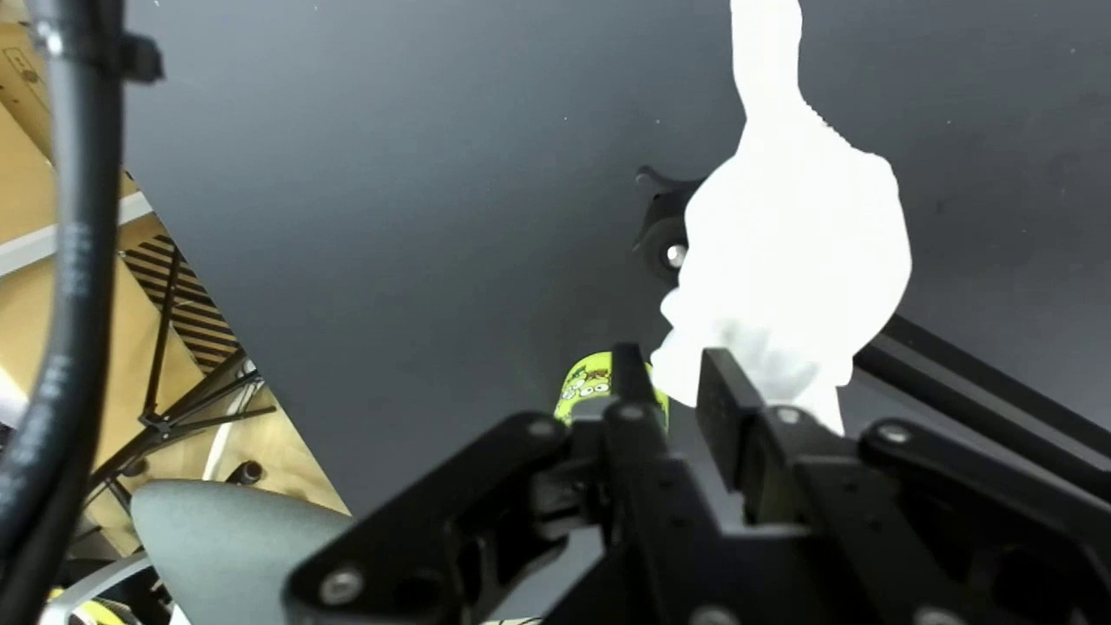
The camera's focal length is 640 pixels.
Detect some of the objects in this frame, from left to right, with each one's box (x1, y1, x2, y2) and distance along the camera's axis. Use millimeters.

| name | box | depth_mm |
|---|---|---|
| gray chair | [43, 480, 352, 625] | 1058 |
| black metal stand | [87, 247, 276, 510] | 1107 |
| black metal clamp | [634, 166, 705, 286] | 196 |
| black metal stand | [634, 167, 1111, 503] | 207 |
| white cloth | [651, 0, 910, 434] | 173 |

